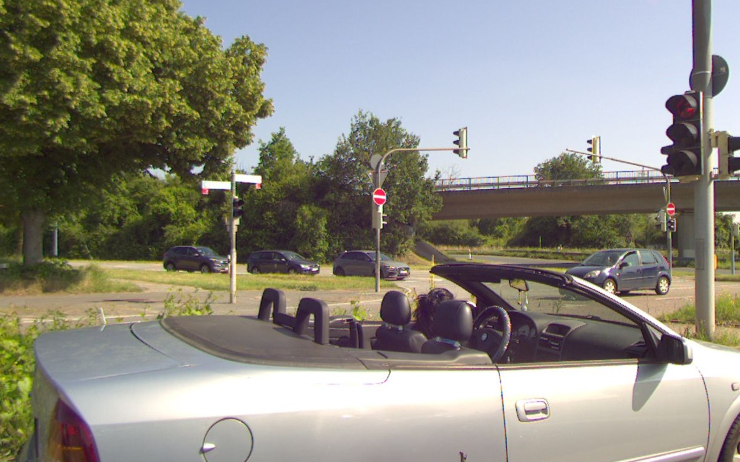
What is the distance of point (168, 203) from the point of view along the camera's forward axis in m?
54.2

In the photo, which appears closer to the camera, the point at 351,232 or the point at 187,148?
the point at 187,148

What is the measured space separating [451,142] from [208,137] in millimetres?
9603

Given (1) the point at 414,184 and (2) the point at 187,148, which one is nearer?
(2) the point at 187,148

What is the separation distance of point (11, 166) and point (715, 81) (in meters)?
22.0

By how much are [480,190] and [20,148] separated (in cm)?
4293

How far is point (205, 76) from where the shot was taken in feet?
65.6

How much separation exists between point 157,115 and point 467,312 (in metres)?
16.1

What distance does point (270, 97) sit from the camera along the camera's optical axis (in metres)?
22.7

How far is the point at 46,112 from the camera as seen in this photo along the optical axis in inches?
754

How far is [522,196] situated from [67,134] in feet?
148

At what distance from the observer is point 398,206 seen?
48264mm

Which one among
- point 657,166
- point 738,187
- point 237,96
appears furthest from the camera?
point 738,187

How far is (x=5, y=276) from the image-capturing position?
19838 millimetres

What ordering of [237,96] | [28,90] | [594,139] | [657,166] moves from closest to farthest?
1. [657,166]
2. [28,90]
3. [237,96]
4. [594,139]

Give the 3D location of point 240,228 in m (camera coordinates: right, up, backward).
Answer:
(-10.22, 0.18, -50.14)

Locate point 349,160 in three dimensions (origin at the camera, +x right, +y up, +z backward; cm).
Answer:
(-152, 528, -4858)

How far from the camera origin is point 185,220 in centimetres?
5503

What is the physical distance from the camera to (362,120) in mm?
49685

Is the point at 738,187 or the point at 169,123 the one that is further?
the point at 738,187

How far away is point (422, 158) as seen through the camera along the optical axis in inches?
2014

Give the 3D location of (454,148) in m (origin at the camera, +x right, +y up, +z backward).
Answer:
(3.47, 3.23, -25.52)

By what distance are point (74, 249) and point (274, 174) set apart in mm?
20605
